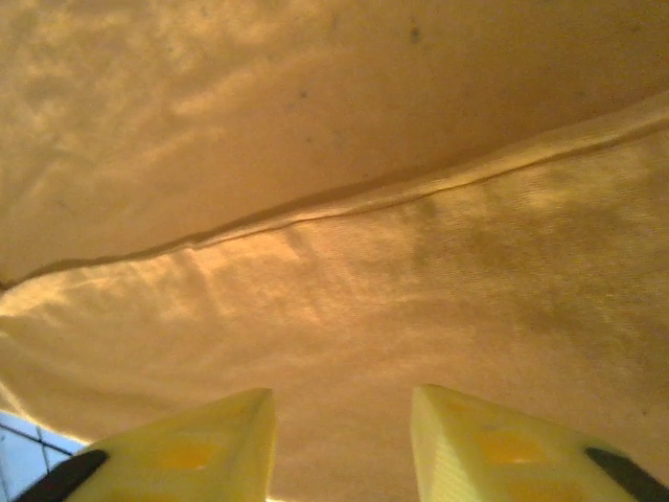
The camera sees the surface at (510, 121) at a depth of 10.4 cm.
The surface at (59, 293) lies at roughly 23.4 cm from the camera.
The distance between the lens and the surface at (296, 137) is 13.7 cm.
The distance from the camera to the surface at (352, 30) is 12.0 cm.
From the viewpoint of this photo, the surface at (303, 17) is 12.7 cm away.
